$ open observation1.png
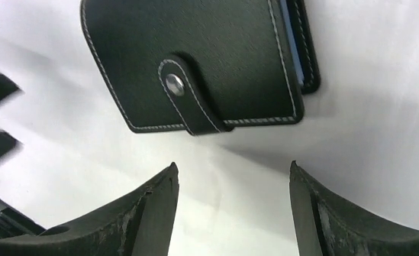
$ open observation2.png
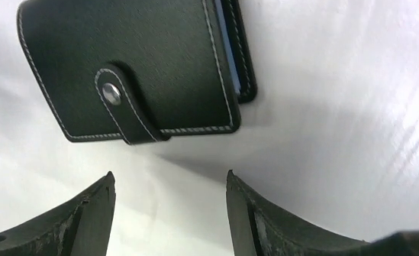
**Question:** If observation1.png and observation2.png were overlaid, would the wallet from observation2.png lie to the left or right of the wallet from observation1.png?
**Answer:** left

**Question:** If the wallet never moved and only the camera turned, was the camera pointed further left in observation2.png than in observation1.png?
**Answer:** no

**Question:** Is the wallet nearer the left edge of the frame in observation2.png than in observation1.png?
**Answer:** yes

